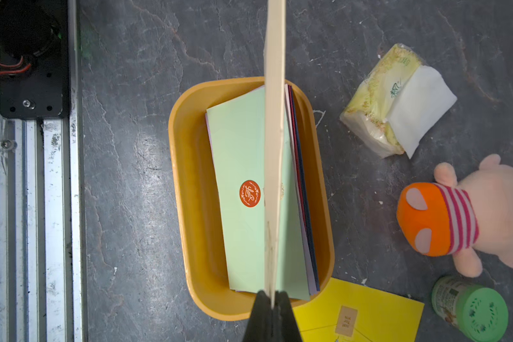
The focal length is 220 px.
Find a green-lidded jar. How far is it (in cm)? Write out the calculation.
Location: (472, 312)
Edge pixels: (455, 327), (485, 287)
Span in pixels = √((485 - 455)² + (327 - 287)²) = 50 px
True span ≈ 6.3 cm
Depth = focal length × true span / span in pixels = 220 × 6.3 / 50 = 27.7 cm
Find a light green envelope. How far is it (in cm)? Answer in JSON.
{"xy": [238, 151], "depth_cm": 26.4}
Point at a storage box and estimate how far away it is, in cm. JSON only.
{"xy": [185, 184], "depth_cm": 24.8}
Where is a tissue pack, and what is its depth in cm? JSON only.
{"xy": [378, 111], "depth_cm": 28.4}
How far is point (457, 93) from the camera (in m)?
0.359
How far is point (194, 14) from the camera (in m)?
0.311
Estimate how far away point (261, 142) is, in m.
0.249
